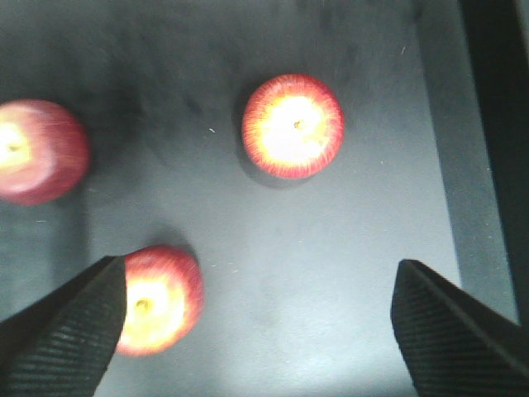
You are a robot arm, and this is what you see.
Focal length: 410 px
[request] Suppose the dark apple located at 162,273 got nudged directly toward the streaked apple located at 293,119. Would it move to the left or right in the image?
[reply] Right.
[request] Discarding the one that sits lower in the picture, which of the dark apple located at 162,273 or the streaked apple located at 293,119 is kept?
[reply] The streaked apple.
[request] Wedging a spacer between the dark apple located at 162,273 and the streaked apple located at 293,119, should it be placed just left or right of the dark apple located at 162,273 in the image?
[reply] Right.
